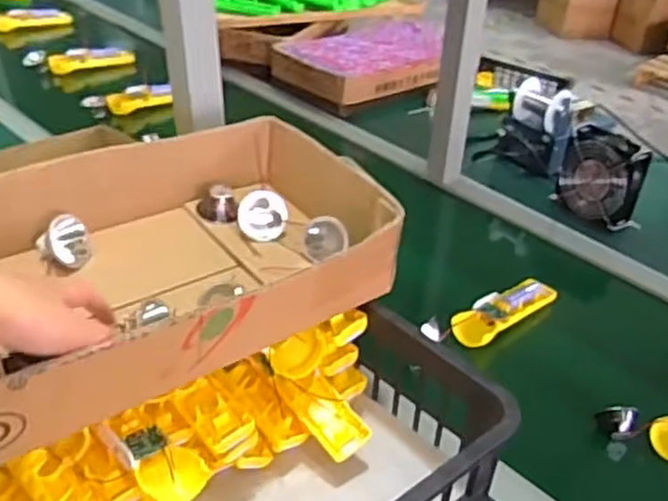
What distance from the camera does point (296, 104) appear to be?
4.709 ft

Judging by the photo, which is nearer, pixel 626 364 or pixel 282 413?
pixel 282 413

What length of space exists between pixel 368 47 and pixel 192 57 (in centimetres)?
75.4

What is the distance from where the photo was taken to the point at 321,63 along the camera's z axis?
4.500 ft

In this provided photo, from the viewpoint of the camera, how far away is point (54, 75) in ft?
4.833

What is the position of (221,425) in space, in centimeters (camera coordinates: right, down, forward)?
(-9.3, 14.6, 56.8)

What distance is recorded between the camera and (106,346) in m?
0.457

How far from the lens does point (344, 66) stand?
1.371m

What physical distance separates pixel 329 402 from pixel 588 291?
2.207 feet

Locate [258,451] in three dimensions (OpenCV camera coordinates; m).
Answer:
(-0.070, 0.187, 0.631)

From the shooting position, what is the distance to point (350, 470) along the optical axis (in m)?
0.625

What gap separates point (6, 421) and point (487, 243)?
97.8 cm

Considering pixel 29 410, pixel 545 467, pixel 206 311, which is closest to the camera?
pixel 29 410

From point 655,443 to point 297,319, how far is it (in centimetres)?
38.9

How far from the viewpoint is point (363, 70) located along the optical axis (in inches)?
53.71

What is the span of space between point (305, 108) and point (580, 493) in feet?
3.065

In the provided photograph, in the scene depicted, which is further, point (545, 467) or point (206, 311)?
point (545, 467)

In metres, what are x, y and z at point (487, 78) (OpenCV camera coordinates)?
(0.426, -0.456, 2.006)

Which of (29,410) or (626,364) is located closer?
(29,410)

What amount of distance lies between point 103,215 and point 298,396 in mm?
241

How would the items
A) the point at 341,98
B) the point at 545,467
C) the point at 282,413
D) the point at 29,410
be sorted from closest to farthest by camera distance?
the point at 29,410
the point at 282,413
the point at 545,467
the point at 341,98

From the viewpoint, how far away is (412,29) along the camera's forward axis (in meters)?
1.577

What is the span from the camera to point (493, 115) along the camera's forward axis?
1219 mm
